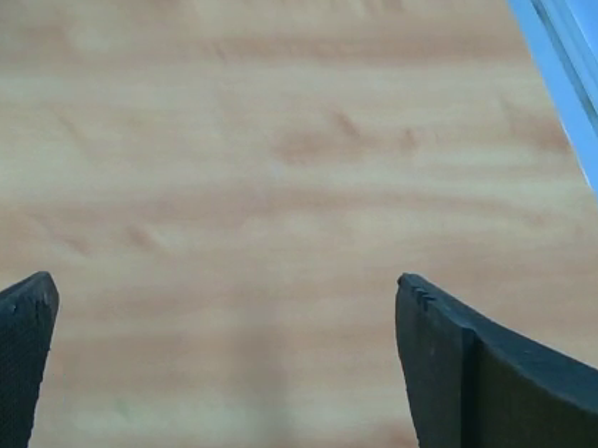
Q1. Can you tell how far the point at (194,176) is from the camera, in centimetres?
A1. 33.7 cm

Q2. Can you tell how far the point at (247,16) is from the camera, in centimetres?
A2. 40.9 cm

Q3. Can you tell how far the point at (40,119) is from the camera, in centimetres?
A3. 34.3 cm

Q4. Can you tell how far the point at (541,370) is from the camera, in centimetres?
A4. 9.1 cm

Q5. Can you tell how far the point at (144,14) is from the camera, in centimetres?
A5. 39.8 cm

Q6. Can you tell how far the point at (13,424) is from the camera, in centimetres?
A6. 11.9 cm

